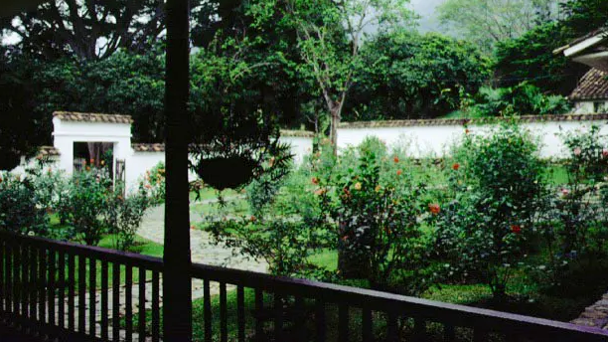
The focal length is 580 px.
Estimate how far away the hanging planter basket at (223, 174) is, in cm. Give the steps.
Opposite edges: (195, 170), (257, 165)
Physical span ≈ 28.9 cm
Span in pixels = sqrt((257 - 195)^2 + (170 - 165)^2) = 62 px
Depth = focal length * physical span / span in pixels = 580 * 28.9 / 62 = 270.4 cm
